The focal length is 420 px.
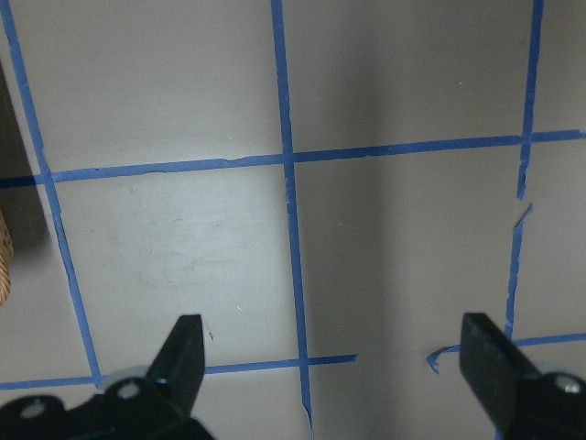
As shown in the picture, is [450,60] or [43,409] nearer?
[43,409]

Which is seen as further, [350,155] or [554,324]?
[554,324]

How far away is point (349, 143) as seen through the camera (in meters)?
0.419

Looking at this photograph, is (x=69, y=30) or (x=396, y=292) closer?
(x=69, y=30)

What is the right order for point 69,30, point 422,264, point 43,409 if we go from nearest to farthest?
1. point 43,409
2. point 69,30
3. point 422,264

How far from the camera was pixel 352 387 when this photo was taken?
483mm

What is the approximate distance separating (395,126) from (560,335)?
1.008 ft

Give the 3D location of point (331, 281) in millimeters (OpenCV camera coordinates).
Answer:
(37, 67, 453)

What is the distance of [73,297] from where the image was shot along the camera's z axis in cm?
44.9

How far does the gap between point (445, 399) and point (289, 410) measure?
18.0 centimetres

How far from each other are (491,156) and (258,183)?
0.775 feet

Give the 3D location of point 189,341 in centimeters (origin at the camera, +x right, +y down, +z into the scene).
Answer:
(-3.1, 3.5, 12.2)

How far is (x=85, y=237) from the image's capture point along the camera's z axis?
1.423ft

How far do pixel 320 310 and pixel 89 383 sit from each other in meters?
0.274

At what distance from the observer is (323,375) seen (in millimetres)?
480

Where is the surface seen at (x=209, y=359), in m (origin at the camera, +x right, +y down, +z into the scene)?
(-0.099, 0.158, 0.475)

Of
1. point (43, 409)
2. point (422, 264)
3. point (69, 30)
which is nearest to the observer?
point (43, 409)

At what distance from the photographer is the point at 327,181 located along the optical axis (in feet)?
1.404

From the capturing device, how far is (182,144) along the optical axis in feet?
1.358

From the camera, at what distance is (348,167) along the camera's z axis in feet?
1.396

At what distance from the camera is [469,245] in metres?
0.447

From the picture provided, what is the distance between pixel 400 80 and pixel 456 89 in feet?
0.183

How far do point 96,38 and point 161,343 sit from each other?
31.6 cm
